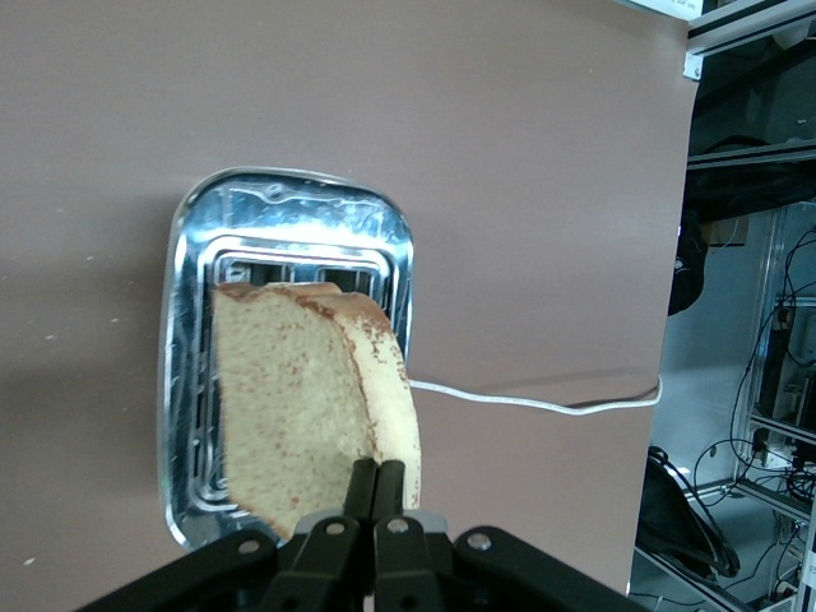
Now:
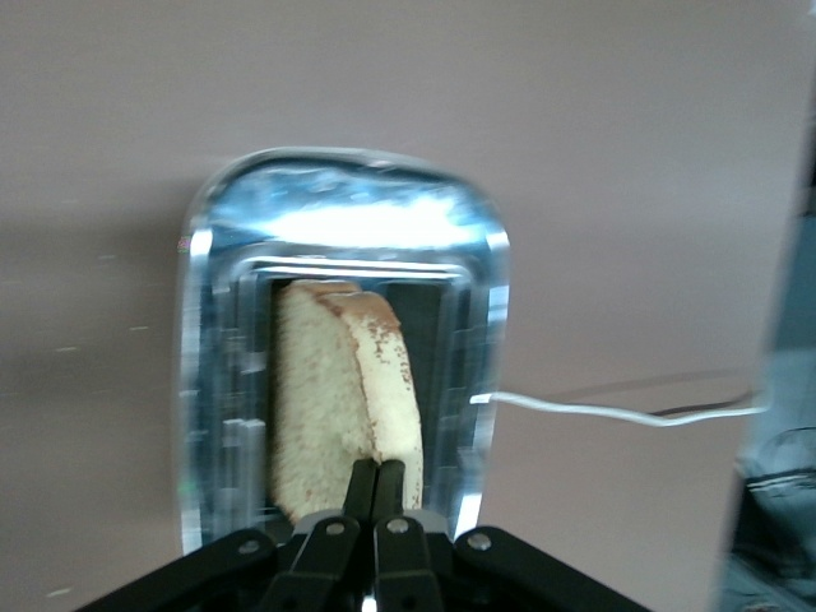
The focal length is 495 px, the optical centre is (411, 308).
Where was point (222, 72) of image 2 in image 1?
[195, 108]
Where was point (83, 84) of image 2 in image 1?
[77, 115]
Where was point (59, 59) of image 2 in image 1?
[58, 94]
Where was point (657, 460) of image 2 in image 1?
[574, 448]
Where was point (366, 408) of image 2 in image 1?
moved
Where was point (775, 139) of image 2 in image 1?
[660, 174]
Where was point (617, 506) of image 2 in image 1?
[541, 489]
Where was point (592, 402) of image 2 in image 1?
[514, 394]
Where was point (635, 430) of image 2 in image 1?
[554, 420]
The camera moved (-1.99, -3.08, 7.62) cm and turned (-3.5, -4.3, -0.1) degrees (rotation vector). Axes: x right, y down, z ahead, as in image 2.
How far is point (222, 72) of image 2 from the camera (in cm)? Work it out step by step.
Match in image 1: (195, 108)
Lens distortion: small
Without the rotation = (195, 108) rotated by (3.5, 4.3, 0.1) degrees = (233, 78)
Disparity in x = 233 - 222 = 11 px
Pixels from centre = 233 - 411 = -178 px
Depth = (focal length · move right - pixels from centre · move ahead) / disparity = (495 · (-1.99) - (-178) · 7.62) / 11 = (-985.05 - (-1356.36)) / 11 = 371.31 / 11 = 33.8 cm
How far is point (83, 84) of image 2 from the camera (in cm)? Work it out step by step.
Match in image 1: (77, 115)
Lens distortion: small
Without the rotation = (77, 115) rotated by (3.5, 4.3, 0.1) degrees = (121, 89)
Disparity in x = 121 - 83 = 38 px
Pixels from centre = 121 - 411 = -290 px
Depth = (focal length · move right - pixels from centre · move ahead) / disparity = (495 · (-1.99) - (-290) · 7.62) / 38 = (-985.05 - (-2209.8)) / 38 = 1224.75 / 38 = 32.2 cm
